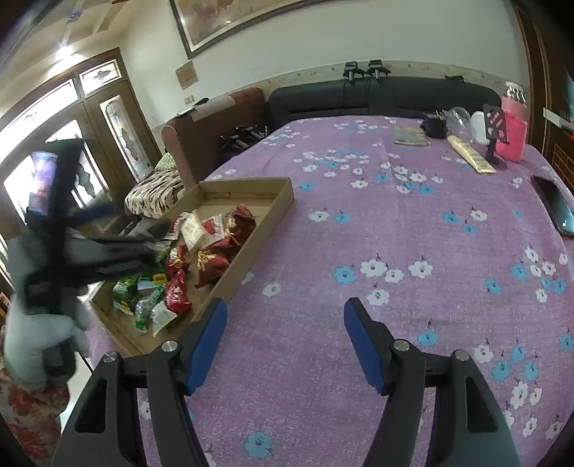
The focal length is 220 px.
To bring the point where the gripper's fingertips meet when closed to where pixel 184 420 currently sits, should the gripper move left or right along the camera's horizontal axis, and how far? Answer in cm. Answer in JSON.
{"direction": "left", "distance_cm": 2.9}

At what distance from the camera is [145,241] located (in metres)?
0.154

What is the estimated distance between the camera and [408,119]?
519mm

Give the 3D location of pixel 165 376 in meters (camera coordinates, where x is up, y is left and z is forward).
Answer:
(-0.044, 0.040, 0.056)

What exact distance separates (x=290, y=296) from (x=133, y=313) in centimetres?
21.3

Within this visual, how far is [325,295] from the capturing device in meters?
0.201

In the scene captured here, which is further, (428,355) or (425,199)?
(425,199)

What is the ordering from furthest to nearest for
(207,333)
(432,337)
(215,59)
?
(215,59)
(432,337)
(207,333)

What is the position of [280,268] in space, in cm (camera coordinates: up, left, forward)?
(-2.8, 0.6, 24.1)

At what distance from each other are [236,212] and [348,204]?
0.150 m

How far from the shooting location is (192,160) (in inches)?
49.71

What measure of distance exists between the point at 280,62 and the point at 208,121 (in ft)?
2.791

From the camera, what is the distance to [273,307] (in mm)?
205

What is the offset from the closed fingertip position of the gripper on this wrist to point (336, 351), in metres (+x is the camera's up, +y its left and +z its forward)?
(-0.050, -0.040, 0.030)

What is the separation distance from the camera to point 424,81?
0.925 metres

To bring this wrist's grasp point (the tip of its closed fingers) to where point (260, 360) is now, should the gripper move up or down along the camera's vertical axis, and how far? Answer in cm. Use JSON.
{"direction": "down", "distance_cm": 6.2}

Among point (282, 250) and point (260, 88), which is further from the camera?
point (260, 88)

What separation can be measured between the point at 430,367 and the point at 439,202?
10.45 inches

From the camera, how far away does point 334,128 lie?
0.567m

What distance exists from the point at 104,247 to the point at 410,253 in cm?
27.6

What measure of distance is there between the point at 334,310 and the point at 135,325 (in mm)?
241

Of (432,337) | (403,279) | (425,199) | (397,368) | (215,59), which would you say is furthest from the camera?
(215,59)

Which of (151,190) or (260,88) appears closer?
(260,88)

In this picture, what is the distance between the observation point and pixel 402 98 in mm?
1024

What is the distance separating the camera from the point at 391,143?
16.34 inches

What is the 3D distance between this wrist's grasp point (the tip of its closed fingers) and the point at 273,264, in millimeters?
119

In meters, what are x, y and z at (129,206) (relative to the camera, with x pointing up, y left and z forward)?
(0.443, 1.889, 2.150)
